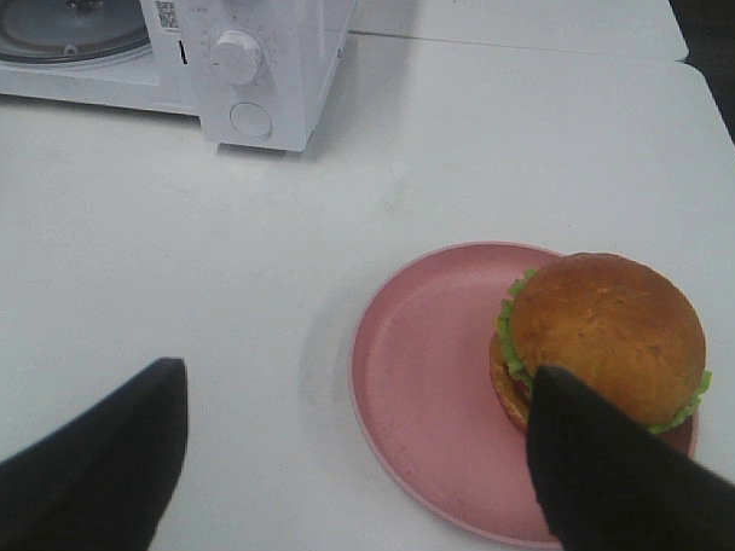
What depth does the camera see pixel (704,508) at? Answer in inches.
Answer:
3.0 inches
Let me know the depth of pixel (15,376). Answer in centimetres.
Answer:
40.3 centimetres
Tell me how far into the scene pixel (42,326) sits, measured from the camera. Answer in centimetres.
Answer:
42.8 centimetres
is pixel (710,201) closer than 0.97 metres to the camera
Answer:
yes
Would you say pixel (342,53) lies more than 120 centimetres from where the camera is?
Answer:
no
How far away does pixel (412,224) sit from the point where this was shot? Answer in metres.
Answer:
0.496 metres
